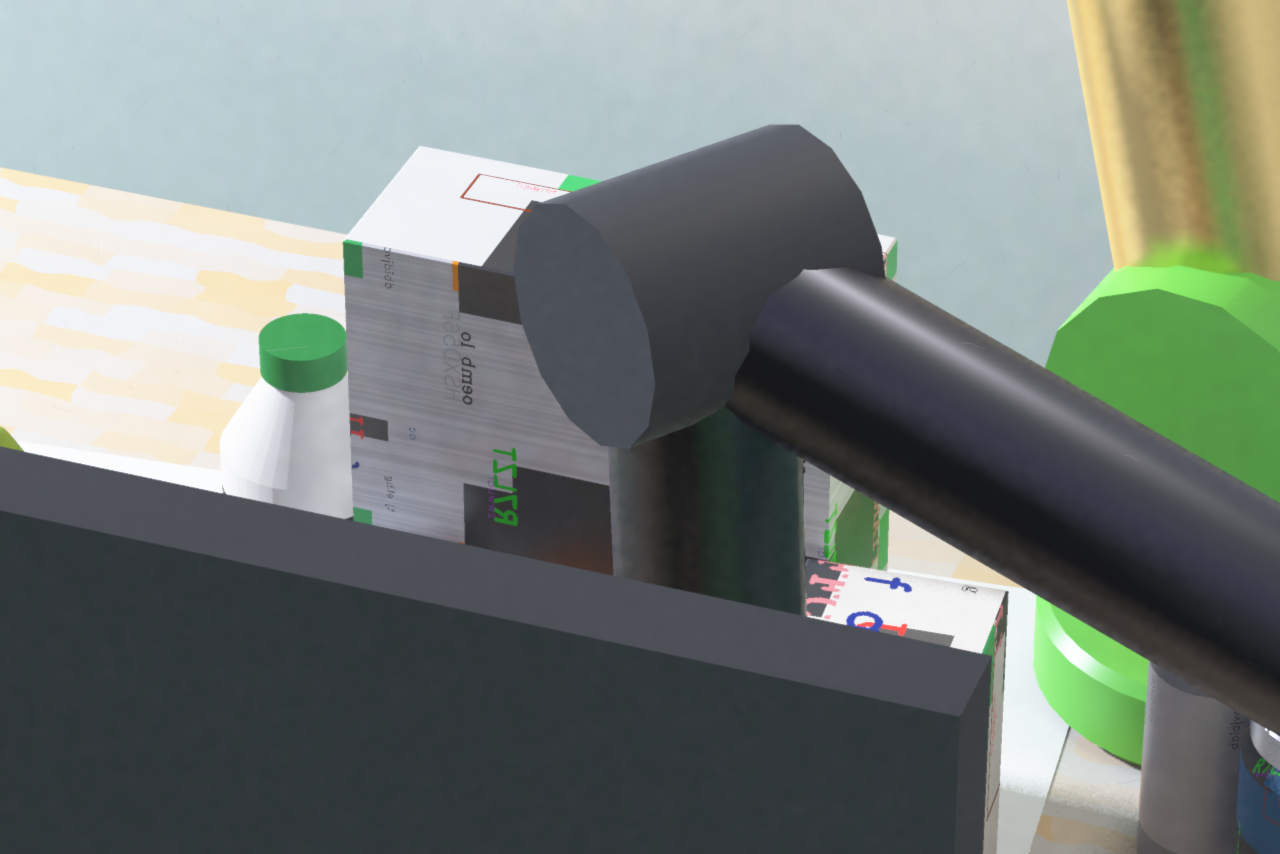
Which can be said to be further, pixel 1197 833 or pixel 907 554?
pixel 907 554

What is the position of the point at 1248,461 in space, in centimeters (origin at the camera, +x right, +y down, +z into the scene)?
(20.1, 1.1, 171.3)

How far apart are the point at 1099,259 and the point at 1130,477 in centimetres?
75.2

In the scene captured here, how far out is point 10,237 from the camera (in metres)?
2.084

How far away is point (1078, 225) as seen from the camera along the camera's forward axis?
2.128m

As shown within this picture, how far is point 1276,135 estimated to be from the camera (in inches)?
66.44

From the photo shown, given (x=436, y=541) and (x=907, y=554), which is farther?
(x=907, y=554)

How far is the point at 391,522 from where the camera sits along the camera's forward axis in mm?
1731

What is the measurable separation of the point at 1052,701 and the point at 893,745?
34.16 inches

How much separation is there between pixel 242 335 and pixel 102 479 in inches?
40.17

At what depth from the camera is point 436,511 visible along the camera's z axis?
5.646 ft

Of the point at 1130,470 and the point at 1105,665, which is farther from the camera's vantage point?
the point at 1105,665

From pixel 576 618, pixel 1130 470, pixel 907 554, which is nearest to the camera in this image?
pixel 576 618

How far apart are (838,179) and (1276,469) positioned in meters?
0.339

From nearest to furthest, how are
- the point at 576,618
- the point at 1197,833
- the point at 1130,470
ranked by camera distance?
the point at 576,618 → the point at 1130,470 → the point at 1197,833

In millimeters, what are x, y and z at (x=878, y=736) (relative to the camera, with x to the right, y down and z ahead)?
(44, 57, 950)

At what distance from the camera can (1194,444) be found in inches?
67.72

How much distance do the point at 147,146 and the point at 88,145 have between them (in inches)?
1.16

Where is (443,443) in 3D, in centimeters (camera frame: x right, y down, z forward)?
(-6.5, 0.5, 170.5)

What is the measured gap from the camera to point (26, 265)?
81.35 inches

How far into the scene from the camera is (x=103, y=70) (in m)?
2.262

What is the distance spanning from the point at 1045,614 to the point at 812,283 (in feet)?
1.409

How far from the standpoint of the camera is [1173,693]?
66.74 inches
